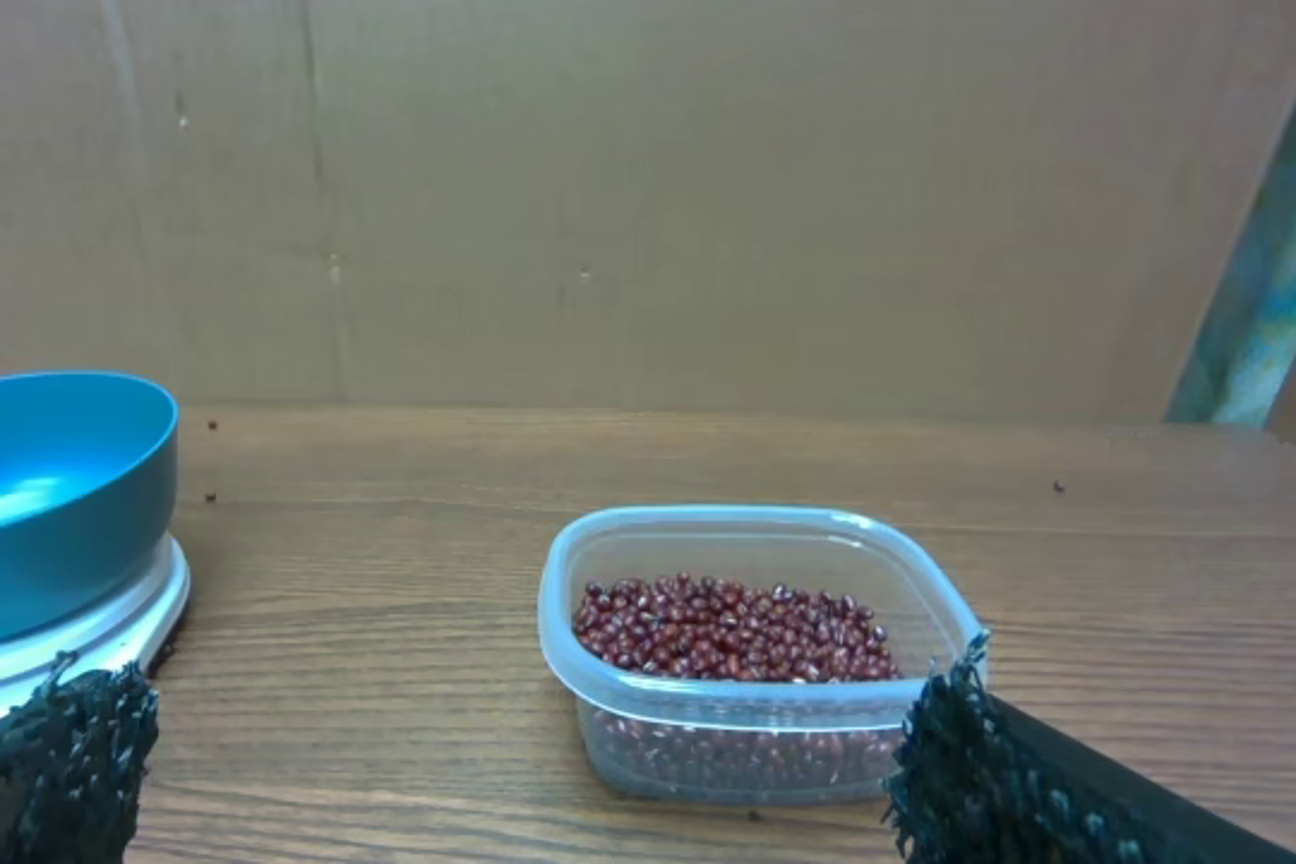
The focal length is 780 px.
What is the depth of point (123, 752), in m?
0.089
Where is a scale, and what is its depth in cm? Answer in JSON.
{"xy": [3, 654], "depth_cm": 31.4}
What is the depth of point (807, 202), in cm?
55.6
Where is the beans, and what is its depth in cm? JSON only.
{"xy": [733, 630], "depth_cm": 32.1}
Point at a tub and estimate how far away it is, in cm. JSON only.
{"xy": [735, 730], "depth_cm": 24.6}
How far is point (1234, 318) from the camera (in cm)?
58.0
